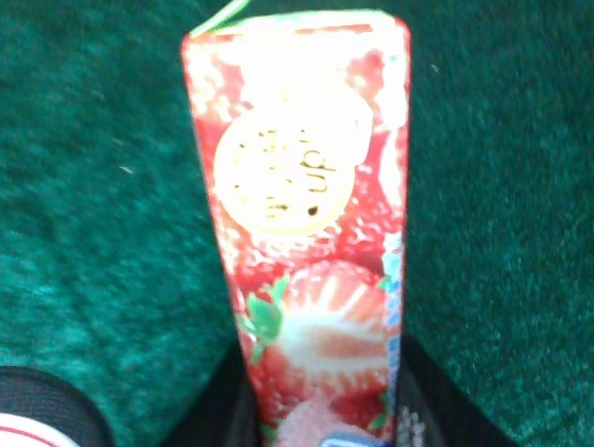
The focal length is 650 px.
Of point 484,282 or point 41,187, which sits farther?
point 484,282

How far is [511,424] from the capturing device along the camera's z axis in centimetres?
29.5

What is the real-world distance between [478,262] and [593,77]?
0.270 feet

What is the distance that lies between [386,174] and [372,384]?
0.102 ft

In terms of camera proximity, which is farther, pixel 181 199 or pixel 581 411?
pixel 581 411

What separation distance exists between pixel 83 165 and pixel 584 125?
0.187m

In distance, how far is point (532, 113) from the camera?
0.804 ft

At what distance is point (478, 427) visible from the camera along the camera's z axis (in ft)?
0.248

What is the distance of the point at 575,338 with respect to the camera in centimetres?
28.5

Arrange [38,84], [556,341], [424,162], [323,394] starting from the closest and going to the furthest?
[323,394] → [38,84] → [424,162] → [556,341]

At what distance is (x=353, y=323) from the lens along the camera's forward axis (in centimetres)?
8.6

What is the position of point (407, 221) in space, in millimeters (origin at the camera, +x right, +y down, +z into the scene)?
(44, -1, 257)

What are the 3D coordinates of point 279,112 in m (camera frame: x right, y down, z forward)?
(-0.002, -0.013, 0.073)

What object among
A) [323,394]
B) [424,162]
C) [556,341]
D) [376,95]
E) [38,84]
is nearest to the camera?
[376,95]

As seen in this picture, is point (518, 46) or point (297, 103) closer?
point (297, 103)

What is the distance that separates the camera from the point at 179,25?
0.214 meters

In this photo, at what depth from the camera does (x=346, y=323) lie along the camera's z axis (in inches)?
3.37

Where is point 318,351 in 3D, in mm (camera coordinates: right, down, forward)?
(3, 17, 87)

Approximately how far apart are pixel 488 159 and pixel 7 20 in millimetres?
174

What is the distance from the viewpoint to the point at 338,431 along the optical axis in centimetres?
9.1

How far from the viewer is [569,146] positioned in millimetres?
253

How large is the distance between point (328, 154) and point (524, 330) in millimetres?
231

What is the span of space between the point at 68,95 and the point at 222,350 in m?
0.112
